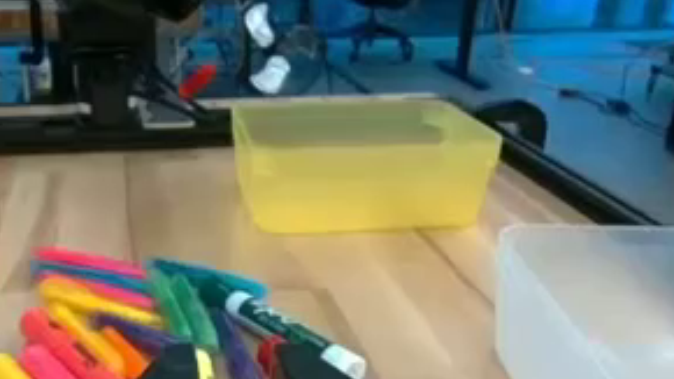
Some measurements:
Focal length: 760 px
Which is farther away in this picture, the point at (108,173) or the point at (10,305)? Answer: the point at (108,173)
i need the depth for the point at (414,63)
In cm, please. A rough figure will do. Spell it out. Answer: five hundred eight centimetres
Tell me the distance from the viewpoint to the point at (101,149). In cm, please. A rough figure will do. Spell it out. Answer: seventy-one centimetres
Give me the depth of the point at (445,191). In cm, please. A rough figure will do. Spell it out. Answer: fifty-eight centimetres
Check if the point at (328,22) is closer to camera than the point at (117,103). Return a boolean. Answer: false
